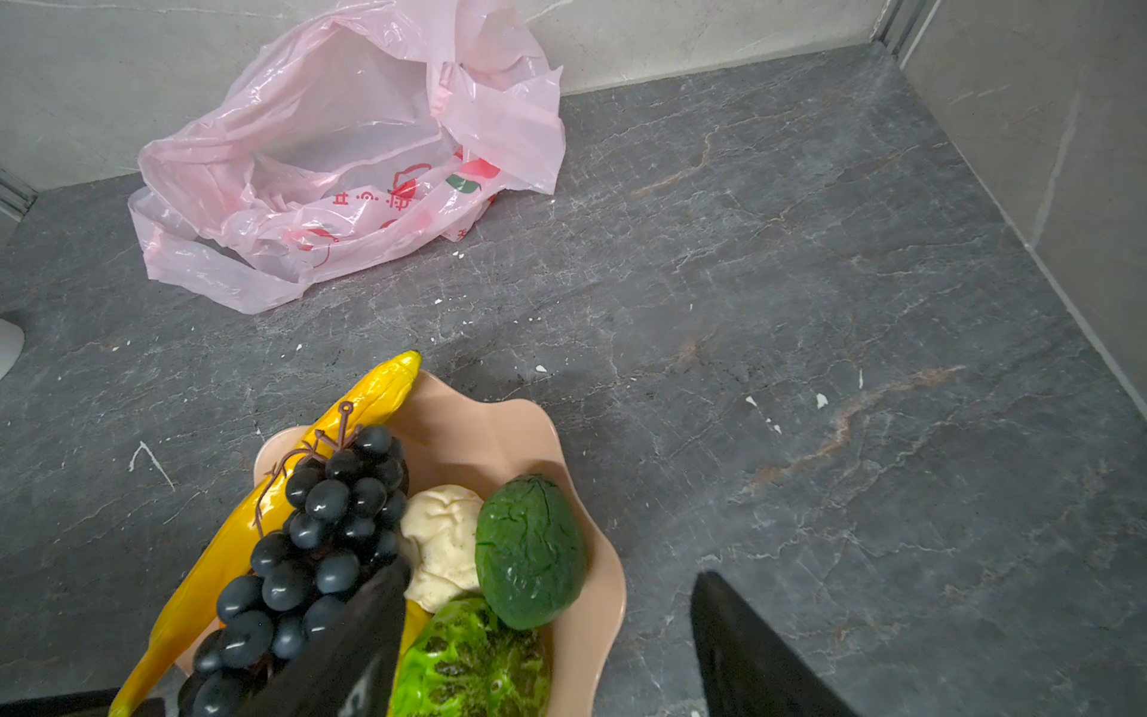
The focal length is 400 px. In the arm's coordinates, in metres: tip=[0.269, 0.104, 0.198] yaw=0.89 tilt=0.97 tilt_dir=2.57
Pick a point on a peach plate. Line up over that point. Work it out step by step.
Peach plate: pixel (472, 444)
Spot straight below the gripper: (580, 589)
Gap right in the image ≈ -0.076 m
Gap up in the image ≈ 0.084 m
Image right, in the arm's axes = (cos(yaw), sin(yaw)) = (cos(0.89), sin(0.89)) = (0.629, 0.777)
Image up, in the arm's axes = (-sin(yaw), cos(yaw)) = (-0.777, 0.629)
Move = gap right × image right + gap up × image up = -0.076 × (0.629, 0.777) + 0.084 × (-0.777, 0.629) = (-0.113, -0.006) m
Target = tip + move = (0.269, 0.104) + (-0.113, -0.006) = (0.156, 0.098) m
Distance to move = √((-0.113)² + (-0.006)²) = 0.113 m
Lined up to begin with (within 0.02 m)? 0.113 ≥ 0.02, so no
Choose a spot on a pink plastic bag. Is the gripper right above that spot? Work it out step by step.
Pink plastic bag: pixel (340, 202)
Spot straight below the gripper: (580, 589)
Gap right in the image ≈ -0.204 m
Gap up in the image ≈ 0.287 m
Image right, in the arm's axes = (cos(yaw), sin(yaw)) = (cos(0.89), sin(0.89)) = (0.629, 0.777)
Image up, in the arm's axes = (-sin(yaw), cos(yaw)) = (-0.777, 0.629)
Move = gap right × image right + gap up × image up = -0.204 × (0.629, 0.777) + 0.287 × (-0.777, 0.629) = (-0.351, 0.022) m
Target = tip + move = (0.269, 0.104) + (-0.351, 0.022) = (-0.082, 0.126) m
Distance to move = √((-0.351)² + 0.022²) = 0.352 m
Lined up (within 0.02 m)? 0.352 ≥ 0.02, so no
